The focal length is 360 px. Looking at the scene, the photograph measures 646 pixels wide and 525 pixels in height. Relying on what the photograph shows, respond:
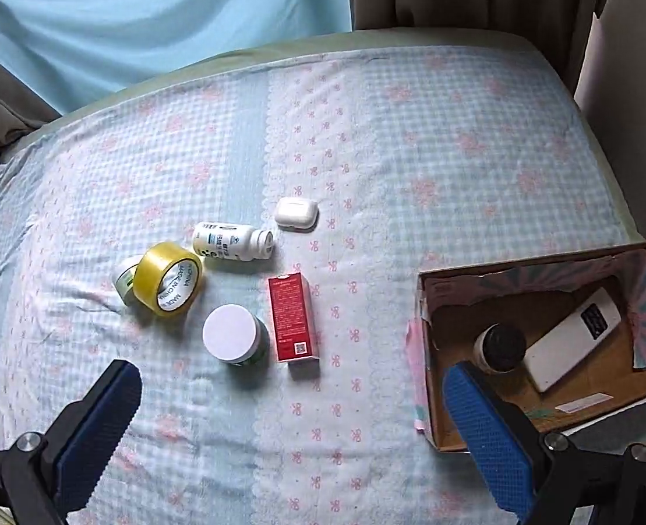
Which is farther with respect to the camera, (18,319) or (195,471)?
(18,319)

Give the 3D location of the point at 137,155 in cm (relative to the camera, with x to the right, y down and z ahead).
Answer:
(-36.3, -21.3, 61.5)

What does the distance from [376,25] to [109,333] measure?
0.828 metres

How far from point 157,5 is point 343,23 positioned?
51.8 centimetres

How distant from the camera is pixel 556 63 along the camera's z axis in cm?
62.0

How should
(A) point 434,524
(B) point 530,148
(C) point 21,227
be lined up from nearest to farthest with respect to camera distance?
(A) point 434,524, (B) point 530,148, (C) point 21,227

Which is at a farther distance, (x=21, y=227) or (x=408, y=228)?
(x=21, y=227)

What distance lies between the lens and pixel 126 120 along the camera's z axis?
662 millimetres

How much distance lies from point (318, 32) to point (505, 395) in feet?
3.178

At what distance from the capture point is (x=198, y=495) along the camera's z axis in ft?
1.214

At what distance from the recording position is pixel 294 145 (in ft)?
1.815

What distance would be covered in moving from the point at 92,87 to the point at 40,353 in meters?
0.928

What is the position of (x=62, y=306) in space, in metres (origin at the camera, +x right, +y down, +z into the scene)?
(-0.464, 0.081, 0.514)

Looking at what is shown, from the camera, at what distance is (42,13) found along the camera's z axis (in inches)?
23.97

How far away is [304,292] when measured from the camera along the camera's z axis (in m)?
0.435

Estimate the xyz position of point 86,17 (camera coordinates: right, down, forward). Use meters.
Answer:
(-0.661, -0.720, 0.678)

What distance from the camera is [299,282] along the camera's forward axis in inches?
16.90

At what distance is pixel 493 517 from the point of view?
0.995 ft

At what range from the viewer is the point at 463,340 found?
0.398 m

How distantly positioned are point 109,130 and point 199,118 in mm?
249

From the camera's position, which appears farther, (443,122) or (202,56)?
(202,56)

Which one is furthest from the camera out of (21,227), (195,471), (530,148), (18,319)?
(21,227)

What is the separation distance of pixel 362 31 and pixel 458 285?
0.603 metres
